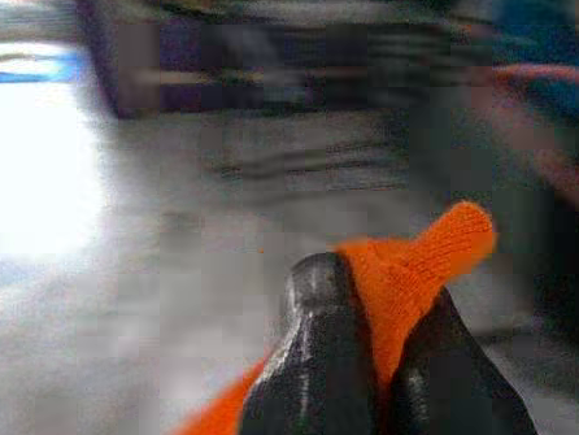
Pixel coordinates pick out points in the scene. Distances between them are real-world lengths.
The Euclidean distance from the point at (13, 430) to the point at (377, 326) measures 1.07 m.
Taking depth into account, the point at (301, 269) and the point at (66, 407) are 1.04 m apart.
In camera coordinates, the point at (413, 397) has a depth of 0.06 m.
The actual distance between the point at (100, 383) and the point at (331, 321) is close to 1.06 m.
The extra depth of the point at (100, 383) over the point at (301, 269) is 0.94 m.
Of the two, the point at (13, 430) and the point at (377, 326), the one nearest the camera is the point at (377, 326).
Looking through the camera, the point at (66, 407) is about 0.97 m away.
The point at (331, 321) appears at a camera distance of 0.07 m.
